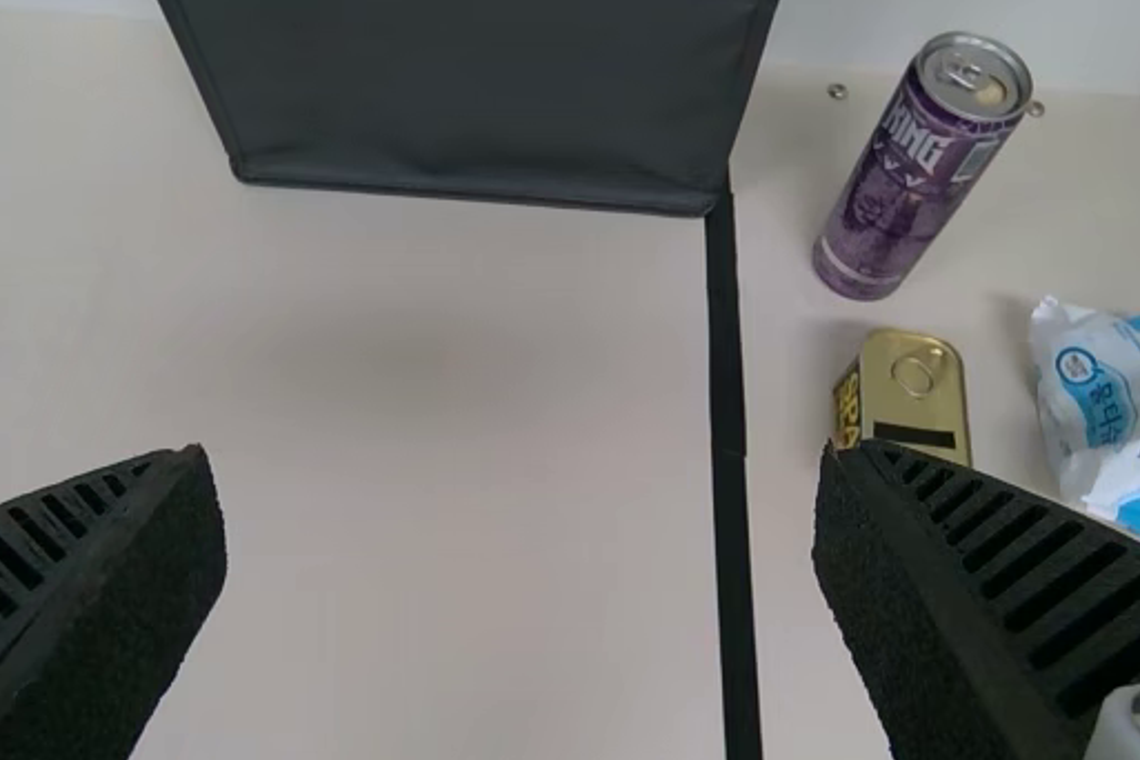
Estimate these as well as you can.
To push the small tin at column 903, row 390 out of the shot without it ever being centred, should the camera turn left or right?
left
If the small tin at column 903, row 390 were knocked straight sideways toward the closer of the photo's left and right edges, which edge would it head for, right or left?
right
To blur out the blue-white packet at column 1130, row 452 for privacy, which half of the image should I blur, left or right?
right
